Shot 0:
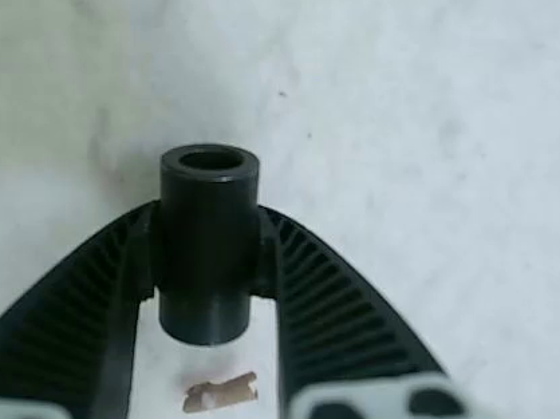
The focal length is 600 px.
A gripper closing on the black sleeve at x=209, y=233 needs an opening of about 21 millimeters.
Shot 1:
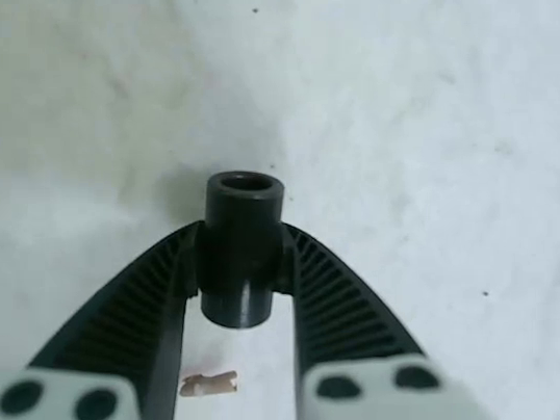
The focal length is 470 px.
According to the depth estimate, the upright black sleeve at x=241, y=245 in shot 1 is 110 millimeters from the camera.
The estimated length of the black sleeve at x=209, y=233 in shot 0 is 41 millimeters.
